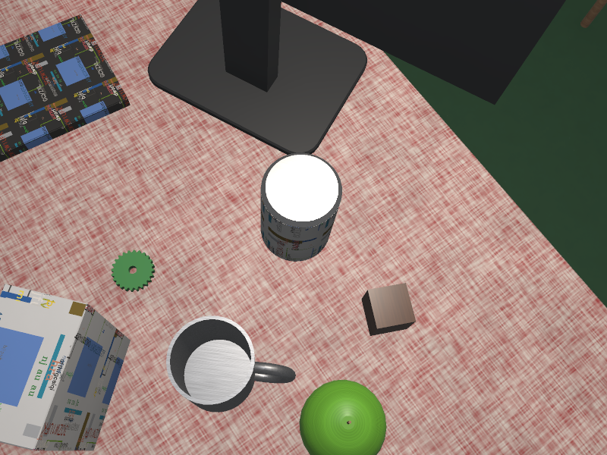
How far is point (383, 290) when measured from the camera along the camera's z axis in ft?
1.917

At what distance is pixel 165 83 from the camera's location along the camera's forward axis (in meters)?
0.682

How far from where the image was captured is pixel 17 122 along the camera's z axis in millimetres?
648

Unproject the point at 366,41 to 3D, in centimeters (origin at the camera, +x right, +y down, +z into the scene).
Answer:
(6.0, -17.7, 57.0)

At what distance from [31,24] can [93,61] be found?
10.2 cm

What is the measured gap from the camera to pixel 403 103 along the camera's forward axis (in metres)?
0.706

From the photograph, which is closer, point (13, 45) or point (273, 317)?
point (273, 317)

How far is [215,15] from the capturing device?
71.9cm

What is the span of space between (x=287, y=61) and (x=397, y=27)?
0.198 metres

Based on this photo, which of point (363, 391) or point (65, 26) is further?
point (65, 26)

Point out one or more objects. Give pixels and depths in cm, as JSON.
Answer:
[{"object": "mug", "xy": [218, 364], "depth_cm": 58.3}, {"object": "cube", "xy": [388, 309], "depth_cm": 57.8}, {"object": "gear", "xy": [136, 277], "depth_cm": 60.4}, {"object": "box", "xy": [55, 370], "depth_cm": 42.4}]

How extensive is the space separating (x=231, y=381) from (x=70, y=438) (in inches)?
6.10

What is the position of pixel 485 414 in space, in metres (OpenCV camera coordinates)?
(0.179, 0.183, 0.588)

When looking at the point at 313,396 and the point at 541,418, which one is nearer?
the point at 313,396

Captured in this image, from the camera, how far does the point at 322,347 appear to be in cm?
59.9

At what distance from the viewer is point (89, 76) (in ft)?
2.209

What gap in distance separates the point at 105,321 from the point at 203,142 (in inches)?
9.96

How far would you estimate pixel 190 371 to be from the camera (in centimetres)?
57.8
